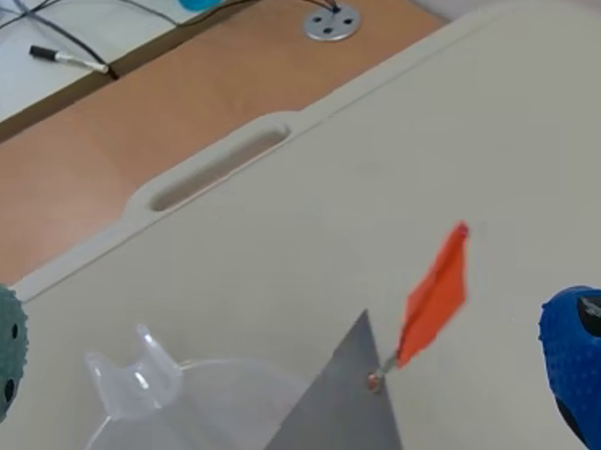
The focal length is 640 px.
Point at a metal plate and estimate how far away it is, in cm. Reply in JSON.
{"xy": [323, 26], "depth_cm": 82.3}
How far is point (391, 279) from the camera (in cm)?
34.3
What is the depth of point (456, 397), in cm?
30.3
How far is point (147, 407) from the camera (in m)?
0.239
